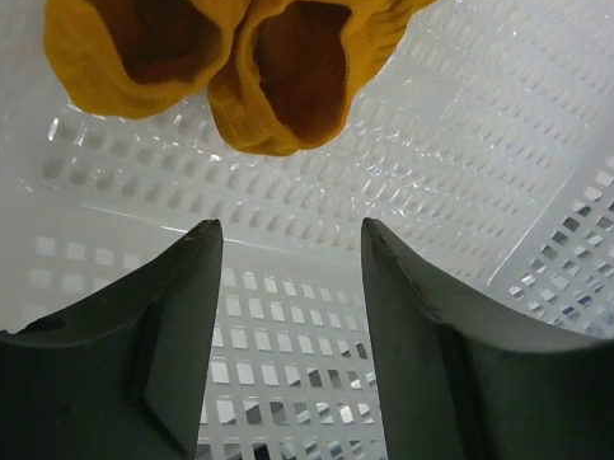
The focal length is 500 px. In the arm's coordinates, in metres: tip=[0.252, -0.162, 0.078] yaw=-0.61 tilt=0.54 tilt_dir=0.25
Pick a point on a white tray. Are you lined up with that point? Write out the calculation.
White tray: pixel (585, 116)
Spot straight below the gripper: (234, 148)
Offset right in the image ≈ 0.204 m
Offset up in the image ≈ -0.017 m (as if seen from straight overhead; perspective puts the point's pixel above the landing spot)
Image right, in the arm's axes = (cos(yaw), sin(yaw)) = (cos(-0.61), sin(-0.61)) = (0.820, -0.573)
Image up, in the arm's axes = (-sin(yaw), cos(yaw)) = (0.573, 0.820)
Move = offset right × image right + offset up × image up = 0.204 × (0.820, -0.573) + (-0.017) × (0.573, 0.820) = (0.158, -0.131) m
Goal = tip + move = (0.252, -0.162) + (0.158, -0.131) = (0.410, -0.293) m
Length of the move = √(0.158² + (-0.131)²) = 0.205 m
Lined up (within 0.02 m)? 0.205 ≥ 0.02, so no
